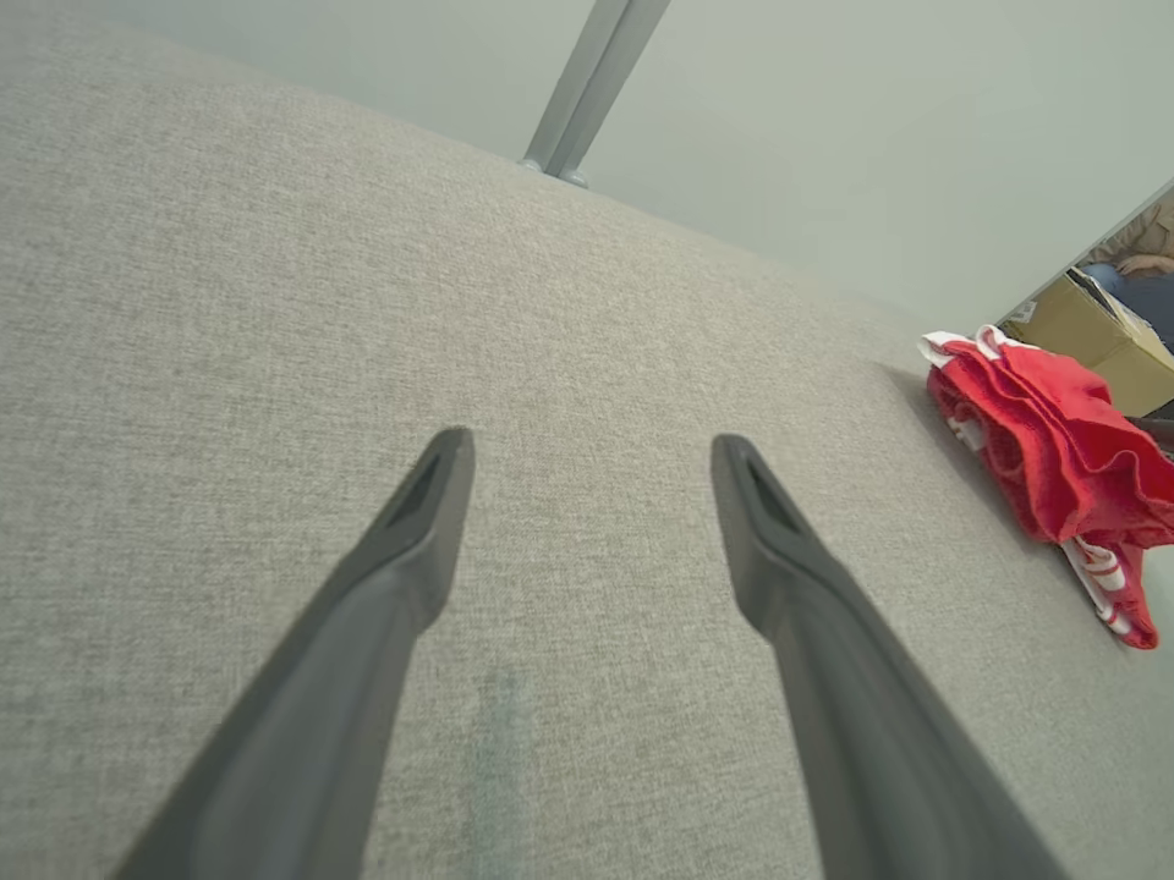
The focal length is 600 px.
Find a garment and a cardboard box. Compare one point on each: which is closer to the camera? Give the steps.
Garment: at (1063, 463), depth ≈ 31.1 cm
Cardboard box: at (1101, 336), depth ≈ 96.1 cm
Compare the depths: 31.1 < 96.1
Answer: garment
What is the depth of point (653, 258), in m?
0.324
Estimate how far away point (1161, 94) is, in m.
0.731
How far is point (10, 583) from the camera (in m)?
0.108
